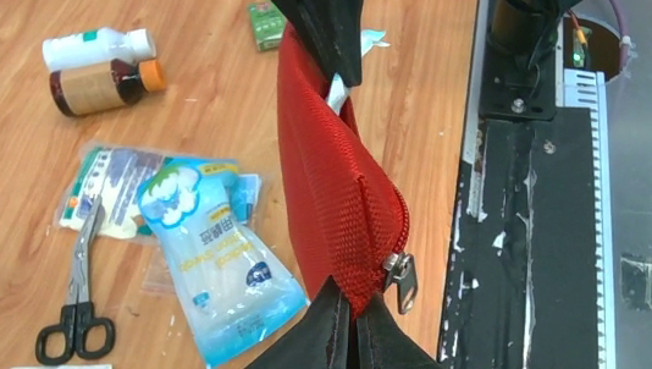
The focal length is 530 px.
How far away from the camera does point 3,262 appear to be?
0.466m

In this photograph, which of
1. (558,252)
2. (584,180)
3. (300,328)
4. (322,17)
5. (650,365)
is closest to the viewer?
(300,328)

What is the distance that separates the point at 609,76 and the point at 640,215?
157 mm

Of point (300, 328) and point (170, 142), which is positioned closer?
point (300, 328)

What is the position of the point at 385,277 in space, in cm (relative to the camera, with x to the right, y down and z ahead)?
(1.3, 2.1, 11.6)

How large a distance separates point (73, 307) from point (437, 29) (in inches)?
17.23

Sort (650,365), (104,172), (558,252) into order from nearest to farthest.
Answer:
1. (650,365)
2. (558,252)
3. (104,172)

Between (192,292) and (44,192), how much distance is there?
19.5 cm

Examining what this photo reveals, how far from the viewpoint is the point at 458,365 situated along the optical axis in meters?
0.384

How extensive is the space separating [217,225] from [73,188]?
15.5 cm

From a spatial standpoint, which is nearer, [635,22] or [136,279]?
[136,279]

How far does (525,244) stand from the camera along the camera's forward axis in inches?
16.87

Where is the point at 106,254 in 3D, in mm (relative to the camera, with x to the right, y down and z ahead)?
(-189, 61, 460)

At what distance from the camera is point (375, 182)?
11.8 centimetres

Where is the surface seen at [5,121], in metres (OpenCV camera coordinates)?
(-0.322, -0.062, 0.550)

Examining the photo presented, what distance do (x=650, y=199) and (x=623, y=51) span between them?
17.2cm

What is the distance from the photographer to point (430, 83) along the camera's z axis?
528 mm

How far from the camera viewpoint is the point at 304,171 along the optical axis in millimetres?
148

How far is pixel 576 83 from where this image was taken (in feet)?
1.682

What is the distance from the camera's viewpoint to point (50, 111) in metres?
0.551

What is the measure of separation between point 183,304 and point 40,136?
25.2 cm

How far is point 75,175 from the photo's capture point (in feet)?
1.667

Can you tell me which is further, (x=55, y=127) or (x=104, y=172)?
(x=55, y=127)
